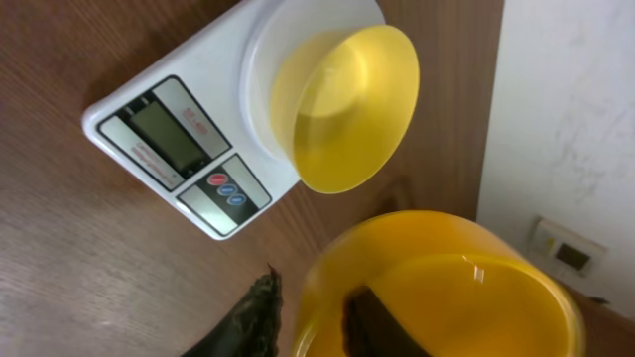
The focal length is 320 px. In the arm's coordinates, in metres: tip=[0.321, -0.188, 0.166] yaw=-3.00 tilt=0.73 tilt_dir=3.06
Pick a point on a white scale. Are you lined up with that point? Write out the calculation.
White scale: pixel (180, 124)
Spot straight below the gripper: (142, 120)
Gap right in the image ≈ 0.020 m
Gap up in the image ≈ -0.008 m
Image right, in the arm's axes = (cos(yaw), sin(yaw)) = (cos(-3.00), sin(-3.00)) = (-0.990, -0.141)
Image up, in the arm's axes = (-sin(yaw), cos(yaw)) = (0.141, -0.990)
Move = gap right × image right + gap up × image up = 0.020 × (-0.990, -0.141) + (-0.008) × (0.141, -0.990) = (-0.021, 0.005) m
Target = tip + move = (0.321, -0.188) + (-0.021, 0.005) = (0.300, -0.183) m
Distance to move = √((-0.021)² + 0.005²) = 0.022 m
Lined up (within 0.02 m)? 0.022 ≥ 0.02, so no
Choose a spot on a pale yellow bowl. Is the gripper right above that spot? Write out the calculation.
Pale yellow bowl: pixel (347, 79)
Spot straight below the gripper: (142, 120)
Gap right in the image ≈ 0.147 m
Gap up in the image ≈ 0.002 m
Image right, in the arm's axes = (cos(yaw), sin(yaw)) = (cos(-3.00), sin(-3.00)) = (-0.990, -0.141)
Image up, in the arm's axes = (-sin(yaw), cos(yaw)) = (0.141, -0.990)
Move = gap right × image right + gap up × image up = 0.147 × (-0.990, -0.141) + 0.002 × (0.141, -0.990) = (-0.145, -0.023) m
Target = tip + move = (0.321, -0.188) + (-0.145, -0.023) = (0.176, -0.211) m
Distance to move = √((-0.145)² + (-0.023)²) = 0.147 m
Lined up (within 0.02 m)? 0.147 ≥ 0.02, so no
